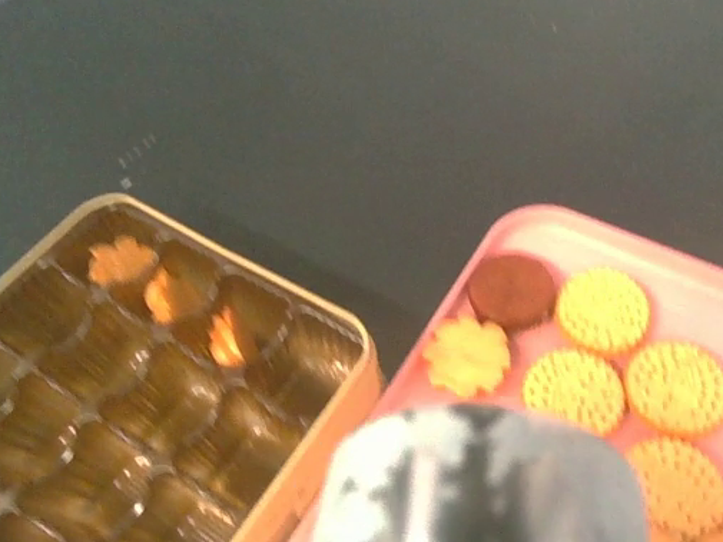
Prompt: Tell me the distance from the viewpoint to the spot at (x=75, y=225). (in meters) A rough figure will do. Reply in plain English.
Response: The estimated depth of the spot at (x=75, y=225) from the camera is 0.34 meters.

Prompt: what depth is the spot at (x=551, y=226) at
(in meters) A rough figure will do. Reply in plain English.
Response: The spot at (x=551, y=226) lies at roughly 0.34 meters from the camera.

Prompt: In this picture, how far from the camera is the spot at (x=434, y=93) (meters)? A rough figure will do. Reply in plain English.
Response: From where the picture was taken, the spot at (x=434, y=93) is about 0.43 meters away.

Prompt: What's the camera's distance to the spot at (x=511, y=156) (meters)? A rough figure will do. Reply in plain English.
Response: The z-distance from the camera to the spot at (x=511, y=156) is 0.38 meters.

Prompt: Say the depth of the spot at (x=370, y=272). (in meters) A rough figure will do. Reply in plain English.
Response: The z-distance from the camera to the spot at (x=370, y=272) is 0.35 meters.

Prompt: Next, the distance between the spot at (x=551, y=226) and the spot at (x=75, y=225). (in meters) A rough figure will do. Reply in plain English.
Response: Going straight from the spot at (x=551, y=226) to the spot at (x=75, y=225) covers 0.25 meters.

